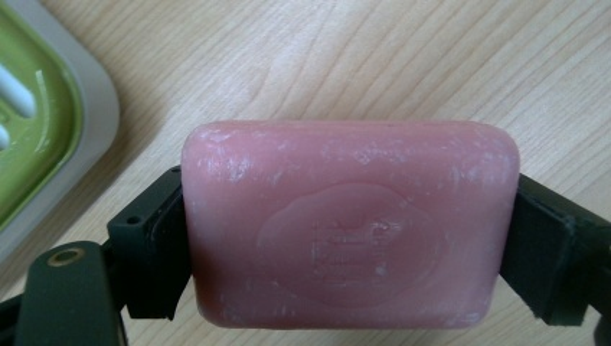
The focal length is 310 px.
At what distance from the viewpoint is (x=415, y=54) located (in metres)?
0.11

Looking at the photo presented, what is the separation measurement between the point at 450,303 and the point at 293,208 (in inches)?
1.81

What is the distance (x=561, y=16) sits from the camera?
10.8 centimetres

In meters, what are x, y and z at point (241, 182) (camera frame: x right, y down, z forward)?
(-0.014, 0.002, 0.067)

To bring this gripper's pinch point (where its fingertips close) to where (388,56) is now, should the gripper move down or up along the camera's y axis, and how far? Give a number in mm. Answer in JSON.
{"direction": "up", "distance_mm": 44}

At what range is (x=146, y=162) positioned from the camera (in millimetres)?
123

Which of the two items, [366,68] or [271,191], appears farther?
[366,68]

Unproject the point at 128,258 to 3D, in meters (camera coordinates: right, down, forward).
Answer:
(-0.038, 0.018, 0.066)

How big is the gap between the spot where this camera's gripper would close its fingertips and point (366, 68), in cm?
4.2

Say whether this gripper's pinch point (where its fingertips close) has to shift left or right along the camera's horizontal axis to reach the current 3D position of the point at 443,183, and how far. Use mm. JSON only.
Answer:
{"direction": "right", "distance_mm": 19}

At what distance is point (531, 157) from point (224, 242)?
0.379 ft

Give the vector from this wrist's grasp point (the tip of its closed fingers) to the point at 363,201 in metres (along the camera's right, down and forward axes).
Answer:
(0.003, 0.004, -0.044)

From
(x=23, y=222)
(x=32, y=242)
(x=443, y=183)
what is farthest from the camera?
(x=32, y=242)

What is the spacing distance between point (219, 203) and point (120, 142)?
7.8 centimetres

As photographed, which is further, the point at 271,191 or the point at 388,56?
the point at 388,56

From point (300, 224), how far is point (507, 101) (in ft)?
0.31

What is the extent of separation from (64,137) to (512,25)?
0.15 m

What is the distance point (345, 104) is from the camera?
116 millimetres

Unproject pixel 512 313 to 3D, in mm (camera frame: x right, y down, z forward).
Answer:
(86, 59, 129)

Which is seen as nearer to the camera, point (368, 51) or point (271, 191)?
point (271, 191)

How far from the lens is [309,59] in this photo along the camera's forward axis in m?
0.11

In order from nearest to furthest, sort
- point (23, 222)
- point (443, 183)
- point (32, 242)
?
point (443, 183), point (23, 222), point (32, 242)

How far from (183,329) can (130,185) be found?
0.07 m

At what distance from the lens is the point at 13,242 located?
113 mm

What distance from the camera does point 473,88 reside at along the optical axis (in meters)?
0.11

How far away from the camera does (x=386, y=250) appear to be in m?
0.07

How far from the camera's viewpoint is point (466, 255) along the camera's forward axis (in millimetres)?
73
